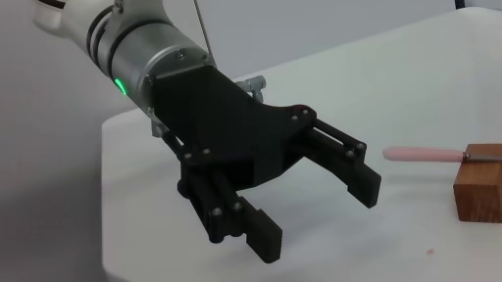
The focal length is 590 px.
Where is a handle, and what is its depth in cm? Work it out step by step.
Position in the image: (399, 154)
Opposite edges: (383, 153), (463, 155)
Size in pixels = √((463 - 383)² + (155 - 153)²) = 80 px
Real size ≈ 6.3 cm
Distance from the camera = focal length · real size / size in pixels = 590 · 6.3 / 80 = 46.5 cm
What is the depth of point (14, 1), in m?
0.738
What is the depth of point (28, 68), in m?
0.764
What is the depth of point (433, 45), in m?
0.830
